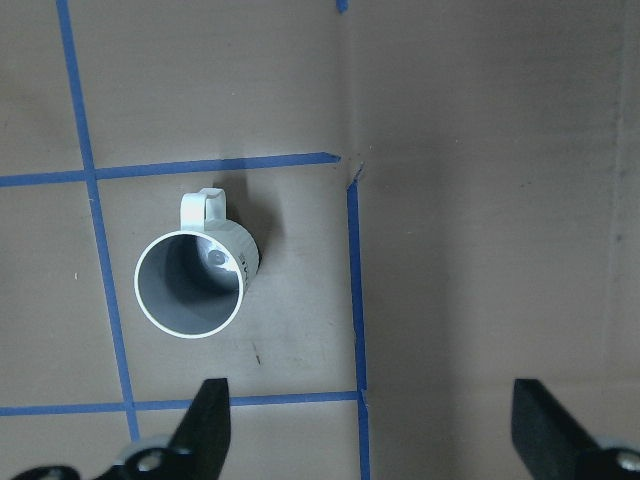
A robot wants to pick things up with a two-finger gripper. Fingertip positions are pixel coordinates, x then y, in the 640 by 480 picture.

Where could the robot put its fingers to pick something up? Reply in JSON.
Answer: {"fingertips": [[157, 233], [253, 295]]}

